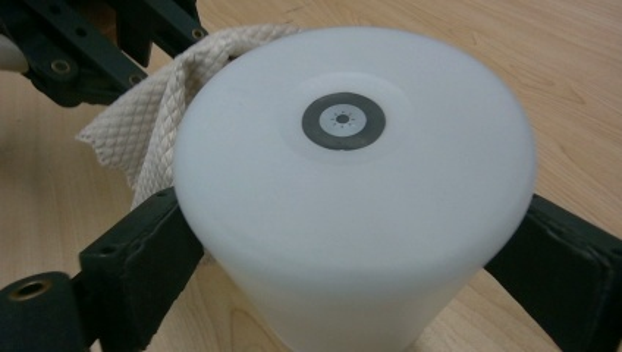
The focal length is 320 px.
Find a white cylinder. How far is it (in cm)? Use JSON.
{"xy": [355, 165], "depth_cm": 6.1}
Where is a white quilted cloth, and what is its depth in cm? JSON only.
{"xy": [131, 134], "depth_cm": 12.7}
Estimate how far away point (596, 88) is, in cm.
23.9
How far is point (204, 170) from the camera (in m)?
0.063
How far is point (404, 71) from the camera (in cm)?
7.5
